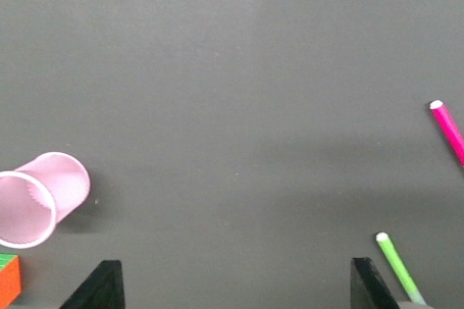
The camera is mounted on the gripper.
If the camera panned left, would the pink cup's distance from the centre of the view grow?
no

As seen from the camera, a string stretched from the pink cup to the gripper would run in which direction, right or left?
right

